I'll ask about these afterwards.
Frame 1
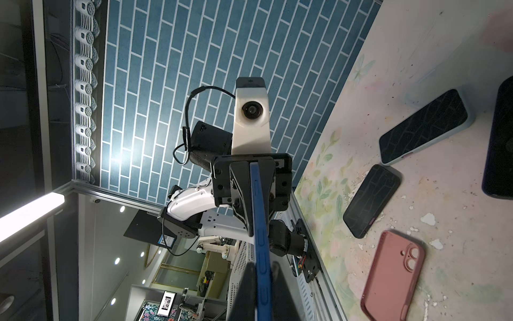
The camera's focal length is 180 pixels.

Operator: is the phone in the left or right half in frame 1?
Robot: Right.
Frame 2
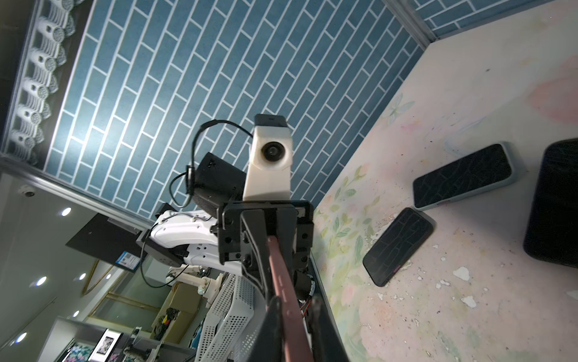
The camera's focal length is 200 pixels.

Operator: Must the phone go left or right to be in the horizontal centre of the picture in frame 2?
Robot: Left.
